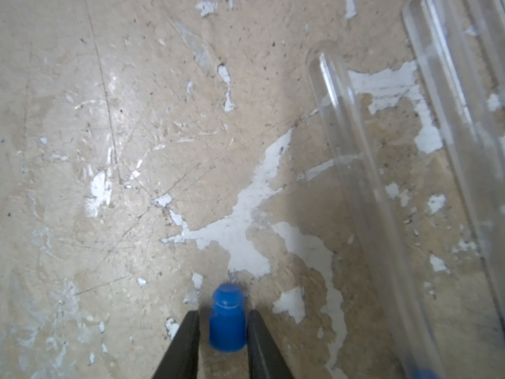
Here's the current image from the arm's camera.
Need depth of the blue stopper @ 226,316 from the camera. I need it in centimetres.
Estimated at 9.0 cm.
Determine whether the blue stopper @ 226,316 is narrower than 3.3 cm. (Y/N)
Y
